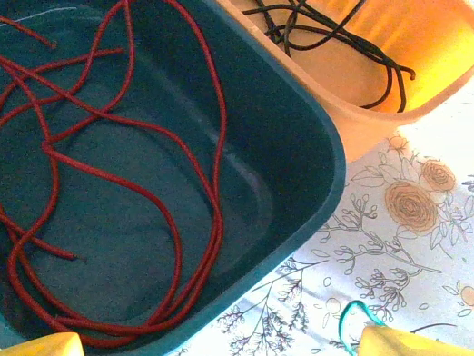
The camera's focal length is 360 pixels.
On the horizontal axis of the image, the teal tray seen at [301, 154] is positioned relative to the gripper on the right.
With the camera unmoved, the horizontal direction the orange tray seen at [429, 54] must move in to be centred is left.
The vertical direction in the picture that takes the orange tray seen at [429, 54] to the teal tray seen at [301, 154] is down.
